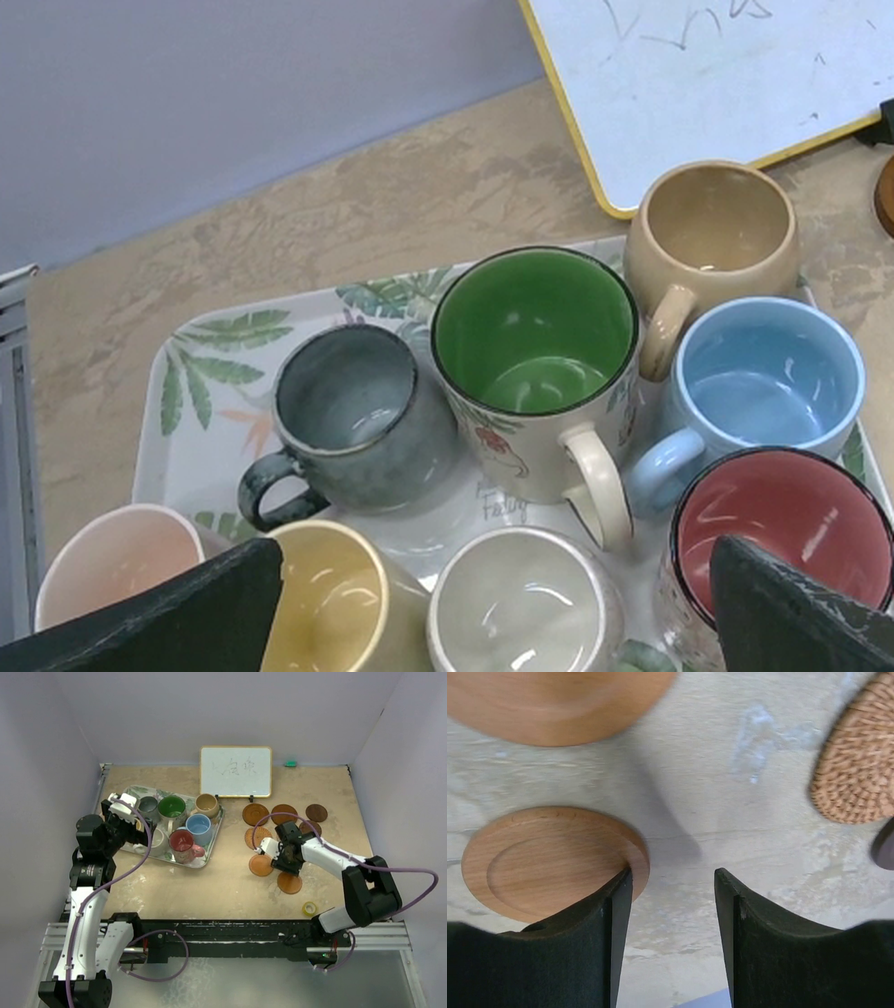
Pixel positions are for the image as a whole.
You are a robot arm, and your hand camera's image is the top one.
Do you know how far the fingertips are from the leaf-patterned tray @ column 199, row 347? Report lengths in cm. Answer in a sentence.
From the fingertips, the distance to the leaf-patterned tray @ column 199, row 347 comes to 43.5 centimetres.
